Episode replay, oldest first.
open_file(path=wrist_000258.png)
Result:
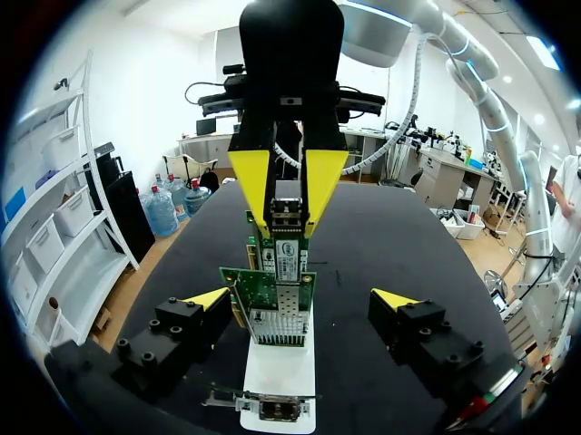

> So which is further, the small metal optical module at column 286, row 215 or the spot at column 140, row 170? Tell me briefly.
The spot at column 140, row 170.
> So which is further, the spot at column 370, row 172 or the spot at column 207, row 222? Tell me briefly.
The spot at column 370, row 172 sits farther back.
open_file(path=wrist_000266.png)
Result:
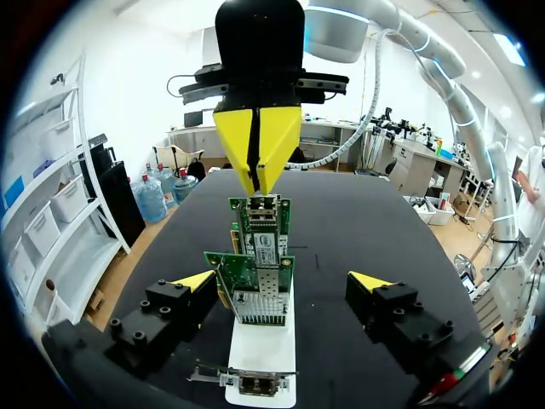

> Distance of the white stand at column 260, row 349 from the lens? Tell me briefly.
That's 0.166 m.
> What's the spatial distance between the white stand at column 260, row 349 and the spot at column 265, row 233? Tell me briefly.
About 0.168 m apart.
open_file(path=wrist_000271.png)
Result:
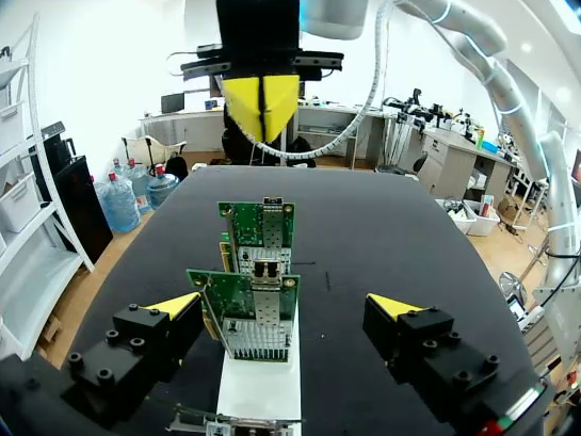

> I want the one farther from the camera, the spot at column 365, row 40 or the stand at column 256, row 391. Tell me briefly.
The spot at column 365, row 40 is the more distant one.
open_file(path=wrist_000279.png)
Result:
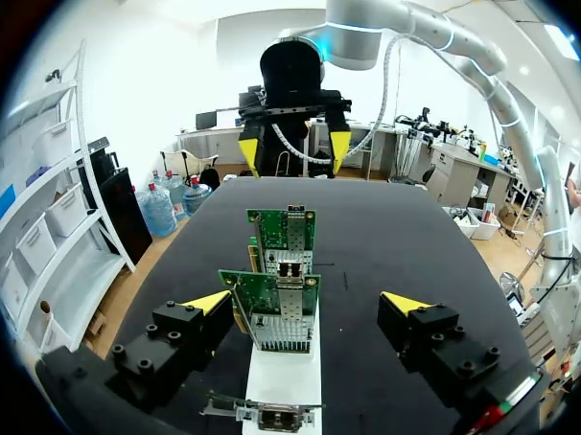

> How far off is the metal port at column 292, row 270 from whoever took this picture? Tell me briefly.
I'd estimate 0.116 m.
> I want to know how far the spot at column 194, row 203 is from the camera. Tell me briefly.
1.487 m or so.
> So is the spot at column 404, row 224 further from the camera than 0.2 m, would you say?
yes
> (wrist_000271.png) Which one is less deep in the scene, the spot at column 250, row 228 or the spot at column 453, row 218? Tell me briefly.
That would be the spot at column 250, row 228.
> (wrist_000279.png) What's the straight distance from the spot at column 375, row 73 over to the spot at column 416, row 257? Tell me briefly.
Roughly 2.923 m.
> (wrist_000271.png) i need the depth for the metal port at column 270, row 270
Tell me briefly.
Somewhere near 0.109 m.
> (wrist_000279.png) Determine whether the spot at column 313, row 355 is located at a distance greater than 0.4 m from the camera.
no
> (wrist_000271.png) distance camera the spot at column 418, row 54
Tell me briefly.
Depth: 2.009 m.
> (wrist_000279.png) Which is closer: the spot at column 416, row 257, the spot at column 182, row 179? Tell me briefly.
The spot at column 416, row 257 sits closer.
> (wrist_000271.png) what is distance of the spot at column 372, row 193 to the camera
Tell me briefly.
Depth: 0.531 m.
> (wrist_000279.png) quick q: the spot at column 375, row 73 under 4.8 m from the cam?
yes
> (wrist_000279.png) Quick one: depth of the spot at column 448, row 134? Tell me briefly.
That's 1.481 m.
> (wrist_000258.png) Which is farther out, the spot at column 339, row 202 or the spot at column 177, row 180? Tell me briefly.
I'd go with the spot at column 177, row 180.
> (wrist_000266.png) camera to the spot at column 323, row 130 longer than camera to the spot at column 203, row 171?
yes
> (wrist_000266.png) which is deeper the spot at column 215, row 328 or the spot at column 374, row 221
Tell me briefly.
The spot at column 374, row 221 is farther.
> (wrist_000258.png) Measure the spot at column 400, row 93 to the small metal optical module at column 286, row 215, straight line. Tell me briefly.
Approximately 3.243 m.
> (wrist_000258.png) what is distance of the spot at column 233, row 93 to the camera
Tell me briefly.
It's roughly 0.114 m from the lens.
